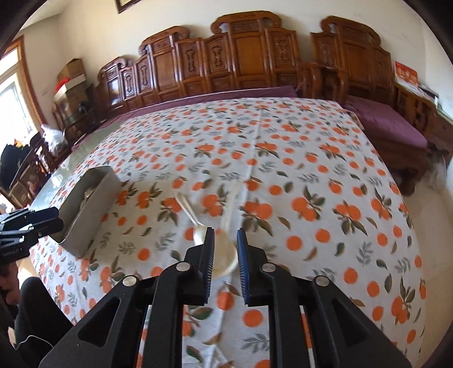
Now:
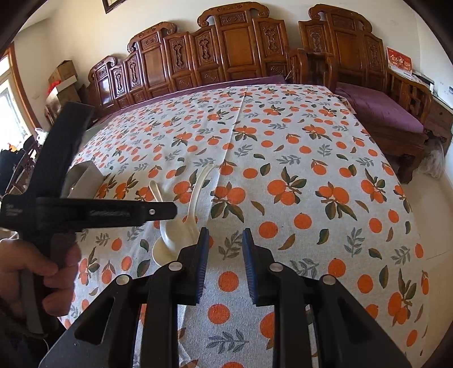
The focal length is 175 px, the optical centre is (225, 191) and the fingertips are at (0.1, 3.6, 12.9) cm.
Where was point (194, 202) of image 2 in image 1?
[226, 217]
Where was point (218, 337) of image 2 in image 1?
[252, 339]
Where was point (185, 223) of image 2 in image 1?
[218, 237]
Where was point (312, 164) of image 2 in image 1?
[329, 183]
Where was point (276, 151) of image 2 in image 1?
[297, 169]
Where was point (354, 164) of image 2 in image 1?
[365, 184]
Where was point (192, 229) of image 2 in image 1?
[226, 243]
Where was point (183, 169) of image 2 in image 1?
[209, 182]
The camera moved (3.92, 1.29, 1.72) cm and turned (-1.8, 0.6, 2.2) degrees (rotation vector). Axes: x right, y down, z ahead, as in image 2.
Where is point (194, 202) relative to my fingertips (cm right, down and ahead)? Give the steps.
In image 1: (226, 217)
Lens distortion: small
Without the rotation = (226, 217) rotated by (1.8, -0.6, -2.2) degrees = (225, 211)
Parallax in x = 225 - 194 = 31 px
Pixels from centre = 225 - 225 = 0 px
Depth = (focal length * move right - pixels from centre * move ahead) / parallax = (175 * 3.92 - 0 * 1.72) / 31 = (686 - 0) / 31 = 686 / 31 = 22.1 cm
Right of the camera = (x - centre x) * depth / focal length = (194 - 225) * 22.1 / 175 = -3.9 cm
Down from the camera = (y - centre y) * depth / focal length = (202 - 191) * 22.1 / 175 = 1.4 cm
From the fingertips = (right, down, depth) - fingertips = (-3.9, 1.4, 22.1) - (0.1, 3.6, 12.9) = (-4.0, -2.2, 9.2) cm
Between the fingers? no
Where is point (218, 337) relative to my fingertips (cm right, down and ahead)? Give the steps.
In image 1: (252, 339)
Lens distortion: too large to triangulate
Estimated depth ~ 11.9 cm
Right of the camera ~ -0.6 cm
Down from the camera ~ 13.6 cm
From the fingertips = (right, down, depth) - fingertips = (-0.6, 13.6, 11.9) - (0.1, 3.6, 12.9) = (-0.7, 10.0, -1.0) cm
Between the fingers? no
